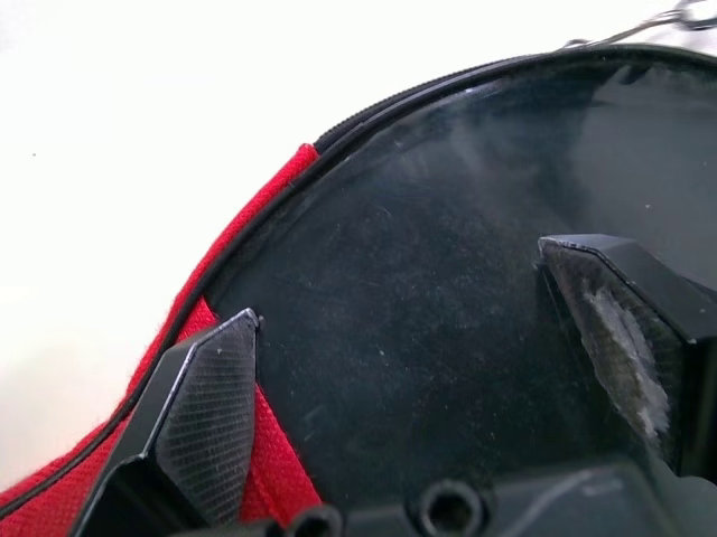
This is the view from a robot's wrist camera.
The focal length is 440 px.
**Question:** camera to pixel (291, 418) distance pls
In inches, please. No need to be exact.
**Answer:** 4 inches

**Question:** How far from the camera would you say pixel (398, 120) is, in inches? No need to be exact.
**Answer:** 5 inches

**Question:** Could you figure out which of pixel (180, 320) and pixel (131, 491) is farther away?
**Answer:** Pixel (180, 320)

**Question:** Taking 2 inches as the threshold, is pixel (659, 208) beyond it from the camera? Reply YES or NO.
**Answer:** YES

